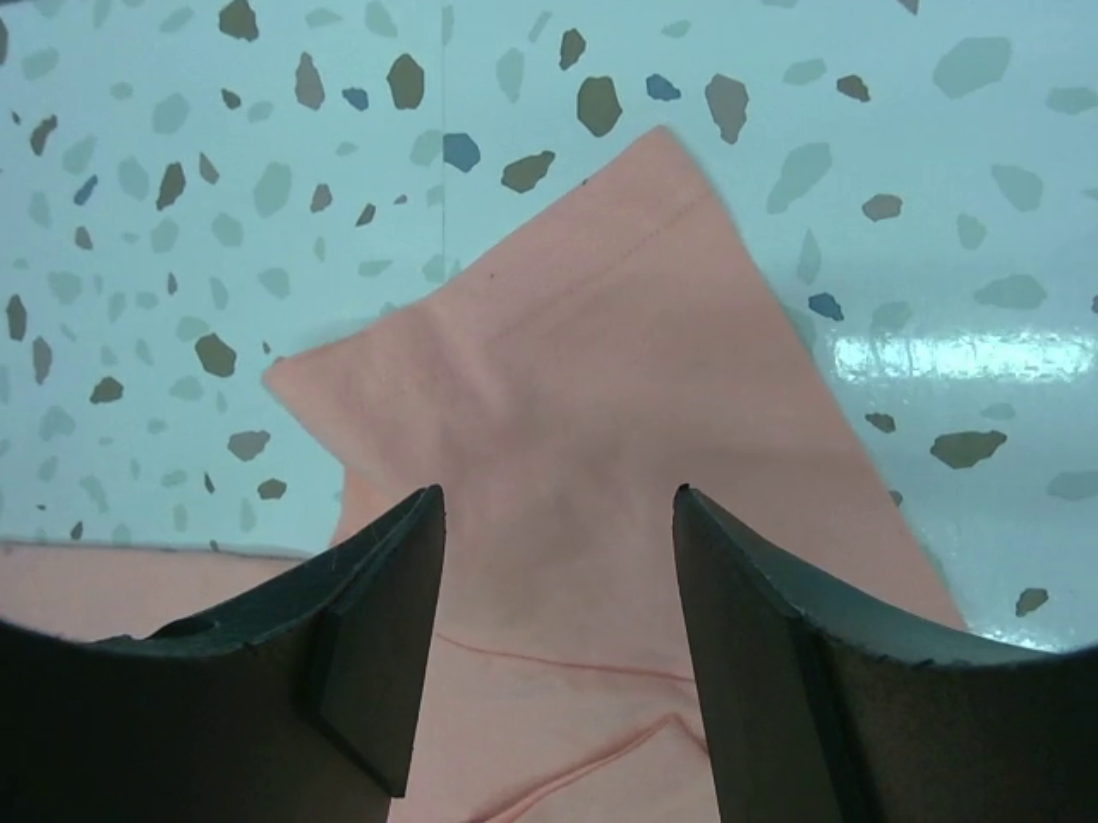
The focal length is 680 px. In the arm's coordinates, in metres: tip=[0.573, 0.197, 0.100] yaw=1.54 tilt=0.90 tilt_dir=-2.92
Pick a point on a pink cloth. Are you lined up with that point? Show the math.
Pink cloth: at (611, 360)
Where the gripper would land if it went straight down: (628, 472)
Error right in the picture ≈ -0.006 m
Error up in the picture ≈ 0.037 m
Picture right, in the arm's axes = (cos(yaw), sin(yaw)) = (cos(1.54), sin(1.54)) = (0.031, 1.000)
Picture up, in the arm's axes = (-sin(yaw), cos(yaw)) = (-1.000, 0.031)
Move = error right × picture right + error up × picture up = -0.006 × (0.031, 1.000) + 0.037 × (-1.000, 0.031) = (-0.037, -0.005) m
Goal = tip + move = (0.573, 0.197) + (-0.037, -0.005) = (0.536, 0.192) m
Length of the move = √((-0.037)² + (-0.005)²) = 0.037 m
Lined up (within 0.02 m)? 0.037 ≥ 0.02, so no
